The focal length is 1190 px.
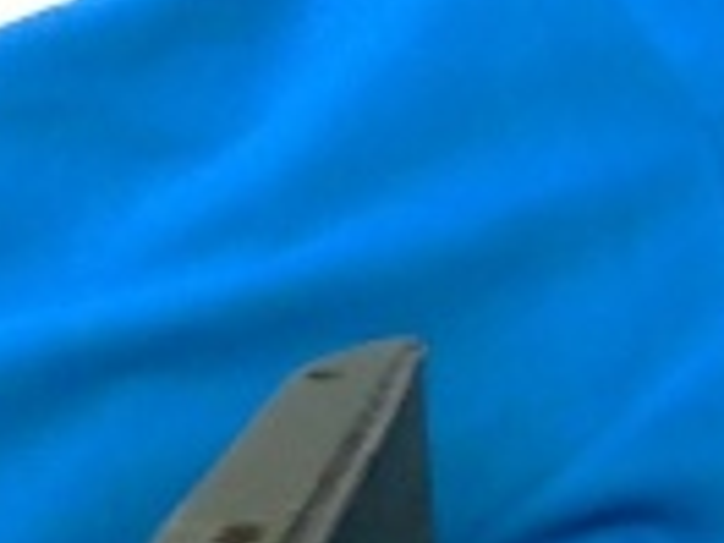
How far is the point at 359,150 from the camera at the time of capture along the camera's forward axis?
0.400ft

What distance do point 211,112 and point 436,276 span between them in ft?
0.11

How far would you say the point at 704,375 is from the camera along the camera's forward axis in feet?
0.32

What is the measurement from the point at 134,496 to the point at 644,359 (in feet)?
0.15

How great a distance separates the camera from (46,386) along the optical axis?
110mm

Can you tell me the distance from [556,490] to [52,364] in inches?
1.77

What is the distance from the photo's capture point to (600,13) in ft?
0.43

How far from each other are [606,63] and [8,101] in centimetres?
6.0

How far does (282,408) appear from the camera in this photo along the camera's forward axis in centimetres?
8.7

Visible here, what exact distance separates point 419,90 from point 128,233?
32 millimetres

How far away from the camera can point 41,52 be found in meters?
0.13

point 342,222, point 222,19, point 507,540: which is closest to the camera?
point 507,540

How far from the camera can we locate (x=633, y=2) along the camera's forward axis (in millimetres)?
132

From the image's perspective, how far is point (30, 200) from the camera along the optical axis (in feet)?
0.41

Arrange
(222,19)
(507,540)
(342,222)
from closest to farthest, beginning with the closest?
(507,540), (342,222), (222,19)

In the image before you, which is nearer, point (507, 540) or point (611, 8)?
point (507, 540)

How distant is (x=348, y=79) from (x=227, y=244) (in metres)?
0.02

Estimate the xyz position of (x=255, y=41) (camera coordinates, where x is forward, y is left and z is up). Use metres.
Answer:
(0.138, 0.011, 0.025)

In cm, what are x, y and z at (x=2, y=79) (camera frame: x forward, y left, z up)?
(13.2, 3.5, 1.9)

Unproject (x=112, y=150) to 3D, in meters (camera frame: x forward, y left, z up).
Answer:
(0.130, 0.024, 0.012)

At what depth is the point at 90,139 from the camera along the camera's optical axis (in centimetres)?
13.0
